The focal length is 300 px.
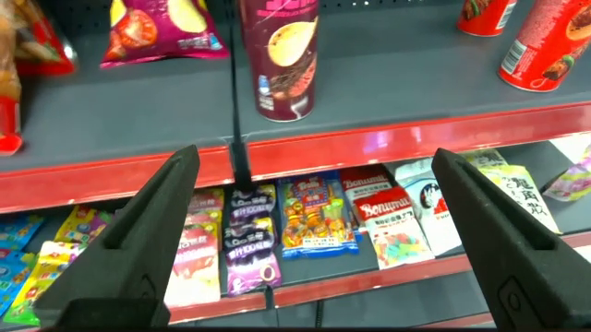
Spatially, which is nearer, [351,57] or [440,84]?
[440,84]

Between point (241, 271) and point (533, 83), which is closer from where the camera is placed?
point (533, 83)

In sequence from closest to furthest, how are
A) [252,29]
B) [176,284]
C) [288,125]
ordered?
[252,29] < [288,125] < [176,284]

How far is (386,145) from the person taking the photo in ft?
1.06

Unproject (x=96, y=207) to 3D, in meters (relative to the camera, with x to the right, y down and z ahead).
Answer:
(-0.492, 0.086, 0.744)

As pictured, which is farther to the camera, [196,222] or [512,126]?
[196,222]

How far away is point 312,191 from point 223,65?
1.269ft

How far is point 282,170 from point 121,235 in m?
0.23

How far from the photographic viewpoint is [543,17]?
326mm

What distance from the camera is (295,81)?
0.952 feet

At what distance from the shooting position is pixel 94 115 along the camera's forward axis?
338 millimetres

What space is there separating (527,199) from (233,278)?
71.0 cm

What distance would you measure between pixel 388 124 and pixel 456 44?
0.23 metres

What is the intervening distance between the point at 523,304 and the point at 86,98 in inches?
17.33

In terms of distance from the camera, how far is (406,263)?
2.111 ft

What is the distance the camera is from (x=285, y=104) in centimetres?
30.6

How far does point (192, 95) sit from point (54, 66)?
0.21 metres

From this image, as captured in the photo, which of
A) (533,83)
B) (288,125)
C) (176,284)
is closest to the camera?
(288,125)

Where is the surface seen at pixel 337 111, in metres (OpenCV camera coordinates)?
(0.045, -0.066, 0.330)

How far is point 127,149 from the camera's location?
293 millimetres

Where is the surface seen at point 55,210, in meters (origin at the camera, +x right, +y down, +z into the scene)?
(-0.610, 0.098, 0.765)

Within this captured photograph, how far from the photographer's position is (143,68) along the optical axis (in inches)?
16.16

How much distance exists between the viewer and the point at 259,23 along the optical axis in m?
0.25
